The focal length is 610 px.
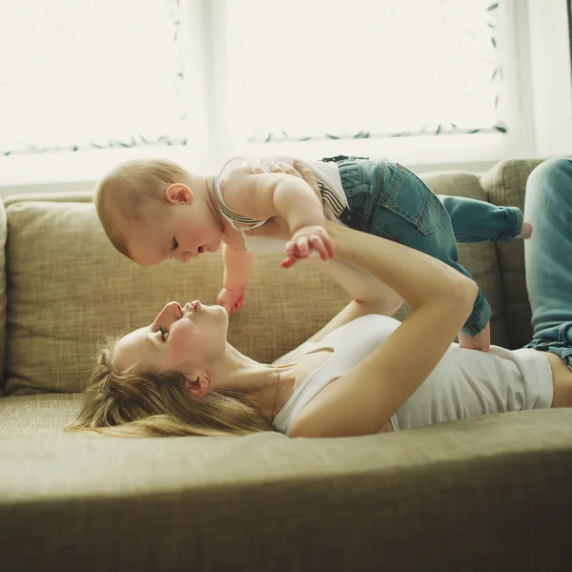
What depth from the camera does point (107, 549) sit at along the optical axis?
2.25 ft

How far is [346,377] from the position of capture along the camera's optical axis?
103cm

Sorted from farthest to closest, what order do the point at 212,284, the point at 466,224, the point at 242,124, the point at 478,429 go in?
the point at 242,124, the point at 212,284, the point at 466,224, the point at 478,429

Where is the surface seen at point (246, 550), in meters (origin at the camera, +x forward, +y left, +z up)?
(0.70, 0.05, -0.30)

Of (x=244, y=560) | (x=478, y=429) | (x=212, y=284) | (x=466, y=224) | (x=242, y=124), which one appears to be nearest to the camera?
(x=244, y=560)

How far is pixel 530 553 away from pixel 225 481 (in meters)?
0.40

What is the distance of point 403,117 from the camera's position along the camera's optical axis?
243cm

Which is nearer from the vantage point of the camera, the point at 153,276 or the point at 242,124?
the point at 153,276

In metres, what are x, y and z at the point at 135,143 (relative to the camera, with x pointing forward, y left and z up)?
(2.35, 0.58, 0.55)

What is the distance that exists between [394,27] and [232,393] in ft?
5.84

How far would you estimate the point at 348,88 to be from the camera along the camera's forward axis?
2408 millimetres

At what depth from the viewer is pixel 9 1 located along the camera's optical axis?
2328 millimetres

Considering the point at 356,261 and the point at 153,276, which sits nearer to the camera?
the point at 356,261

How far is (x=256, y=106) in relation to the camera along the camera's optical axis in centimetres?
242

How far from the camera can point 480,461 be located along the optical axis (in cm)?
78

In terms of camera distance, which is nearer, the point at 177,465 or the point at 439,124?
the point at 177,465

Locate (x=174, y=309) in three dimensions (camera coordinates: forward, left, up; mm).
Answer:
(1263, 229, -48)

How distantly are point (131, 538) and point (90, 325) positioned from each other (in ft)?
3.38

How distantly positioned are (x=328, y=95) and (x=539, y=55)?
87 cm

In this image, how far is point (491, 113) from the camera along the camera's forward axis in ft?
8.14

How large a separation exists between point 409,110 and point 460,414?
62.2 inches

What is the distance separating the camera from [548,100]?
2.44 m

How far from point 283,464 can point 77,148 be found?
1.88 meters
